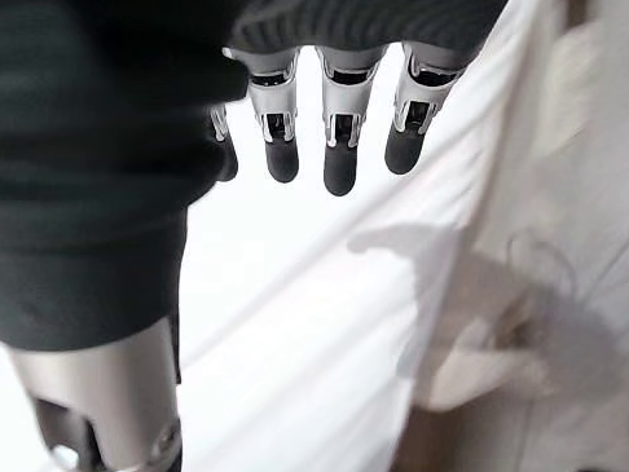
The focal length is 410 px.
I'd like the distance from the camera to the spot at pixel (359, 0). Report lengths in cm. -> The camera is 7.5 centimeters from the spot at pixel (359, 0).
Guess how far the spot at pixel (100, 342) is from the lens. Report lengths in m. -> It's about 0.064 meters away.
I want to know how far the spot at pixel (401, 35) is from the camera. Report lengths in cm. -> That's 8.6 centimeters.
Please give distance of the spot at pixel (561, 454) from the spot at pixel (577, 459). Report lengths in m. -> Best guess: 0.020 meters.
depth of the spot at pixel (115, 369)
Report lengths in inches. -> 2.6 inches from the camera.
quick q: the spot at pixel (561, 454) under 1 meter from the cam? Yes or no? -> yes
